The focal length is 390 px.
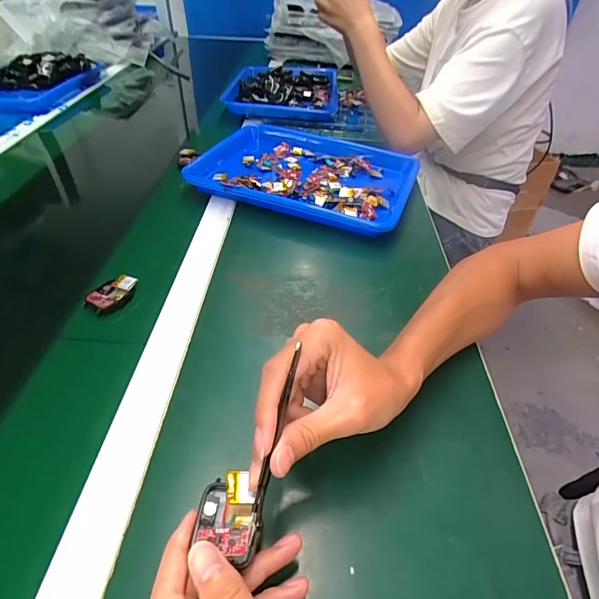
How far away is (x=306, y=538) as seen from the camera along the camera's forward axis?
27.0 centimetres

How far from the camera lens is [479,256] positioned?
1.377ft

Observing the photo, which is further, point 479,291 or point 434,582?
point 479,291

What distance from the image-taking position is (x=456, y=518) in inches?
11.29

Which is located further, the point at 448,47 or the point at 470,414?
the point at 448,47

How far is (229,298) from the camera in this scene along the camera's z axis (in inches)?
17.11

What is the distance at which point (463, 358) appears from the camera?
14.99 inches

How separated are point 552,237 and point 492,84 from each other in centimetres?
41.5

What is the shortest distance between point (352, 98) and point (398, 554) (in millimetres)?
932

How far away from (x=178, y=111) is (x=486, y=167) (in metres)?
1.277

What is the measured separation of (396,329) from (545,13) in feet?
2.020

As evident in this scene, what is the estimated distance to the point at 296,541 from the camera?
0.789ft

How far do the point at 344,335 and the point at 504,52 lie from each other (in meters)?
0.632

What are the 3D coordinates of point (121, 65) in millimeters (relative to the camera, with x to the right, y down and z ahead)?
(-505, -665, 1102)

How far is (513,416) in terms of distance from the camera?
1.133 metres

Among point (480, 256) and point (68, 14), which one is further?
point (68, 14)

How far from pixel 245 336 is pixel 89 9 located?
1189 mm

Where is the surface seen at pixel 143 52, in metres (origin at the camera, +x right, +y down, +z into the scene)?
(-0.459, -0.725, 1.140)

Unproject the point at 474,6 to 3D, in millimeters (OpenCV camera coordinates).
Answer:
(329, -550, 729)

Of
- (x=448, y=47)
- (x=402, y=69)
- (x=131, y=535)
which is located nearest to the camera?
(x=131, y=535)

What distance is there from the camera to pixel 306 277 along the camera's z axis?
1.557 feet

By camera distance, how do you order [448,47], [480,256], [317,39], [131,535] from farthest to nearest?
1. [317,39]
2. [448,47]
3. [480,256]
4. [131,535]

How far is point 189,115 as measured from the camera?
5.556 feet
